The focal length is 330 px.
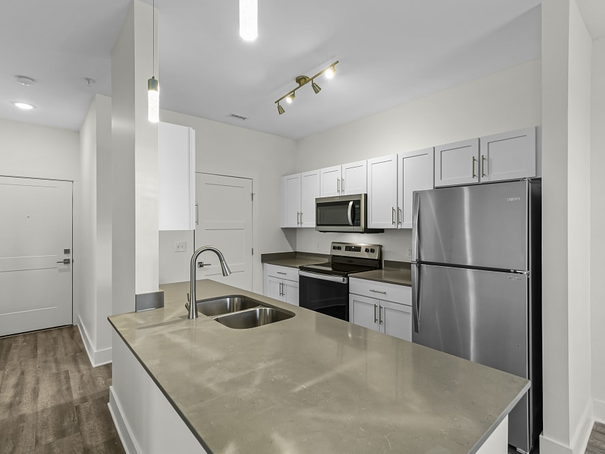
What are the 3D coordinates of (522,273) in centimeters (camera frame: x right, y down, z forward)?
(130, 28, 191)

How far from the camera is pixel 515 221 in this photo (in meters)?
1.93

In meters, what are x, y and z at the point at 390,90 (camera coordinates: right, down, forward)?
(0.85, -1.32, 3.15)

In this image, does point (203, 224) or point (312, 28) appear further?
point (203, 224)

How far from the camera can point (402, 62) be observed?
2.61 metres

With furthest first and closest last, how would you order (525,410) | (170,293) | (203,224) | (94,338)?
(203,224)
(94,338)
(170,293)
(525,410)

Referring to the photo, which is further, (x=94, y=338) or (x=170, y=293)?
(x=94, y=338)

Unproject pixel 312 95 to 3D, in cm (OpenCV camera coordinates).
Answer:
(10, -132, 329)

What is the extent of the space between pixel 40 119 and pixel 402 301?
461 centimetres

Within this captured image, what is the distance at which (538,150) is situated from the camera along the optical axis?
2.30 meters

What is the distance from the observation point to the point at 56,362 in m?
3.30

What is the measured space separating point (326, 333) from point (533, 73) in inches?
104

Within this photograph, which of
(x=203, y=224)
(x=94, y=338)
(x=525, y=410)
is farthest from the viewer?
(x=203, y=224)

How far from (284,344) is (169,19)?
2074mm

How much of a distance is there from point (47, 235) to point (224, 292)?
324 centimetres

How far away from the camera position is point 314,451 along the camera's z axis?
2.41 ft

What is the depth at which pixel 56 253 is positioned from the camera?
4.35 m

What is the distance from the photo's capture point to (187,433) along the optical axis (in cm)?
108

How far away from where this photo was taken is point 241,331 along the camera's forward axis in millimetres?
1572

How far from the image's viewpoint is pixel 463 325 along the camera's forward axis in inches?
85.4

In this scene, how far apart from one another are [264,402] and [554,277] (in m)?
1.78

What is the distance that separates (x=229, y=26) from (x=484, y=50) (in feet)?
6.06

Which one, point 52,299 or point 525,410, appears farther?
point 52,299
